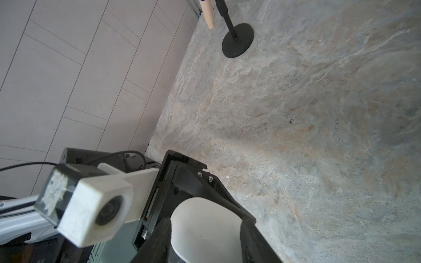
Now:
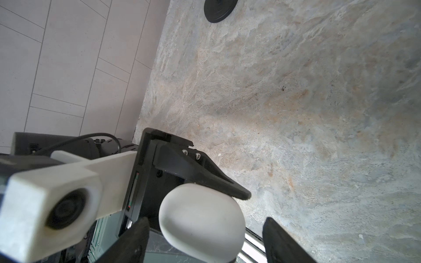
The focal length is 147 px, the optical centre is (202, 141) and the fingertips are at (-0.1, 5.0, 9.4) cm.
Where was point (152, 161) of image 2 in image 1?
[171, 179]
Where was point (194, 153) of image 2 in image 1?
[207, 176]
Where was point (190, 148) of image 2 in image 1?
[204, 171]
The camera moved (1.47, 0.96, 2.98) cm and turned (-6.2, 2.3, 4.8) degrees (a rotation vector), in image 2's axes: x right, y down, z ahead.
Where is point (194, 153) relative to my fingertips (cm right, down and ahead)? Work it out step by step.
In image 1: (207, 176)
Lens distortion: small
Corrected for the turn = (207, 176) rotated by (6.2, -2.3, -4.8) degrees = (203, 159)
Parallax in x = 203 - 194 = 9 px, too small to triangulate
Depth ≈ 14.7 cm
Right of the camera = (x - centre x) * depth / focal length = (194 - 202) * 14.7 / 147 = -0.8 cm
Down from the camera = (y - centre y) * depth / focal length = (153 - 141) * 14.7 / 147 = 1.2 cm
Offset = (right, down, depth) - fingertips = (-0.8, 1.2, 14.7) - (-0.1, 5.0, 9.4) = (-0.7, -3.8, 5.3) cm
Between the fingers? no
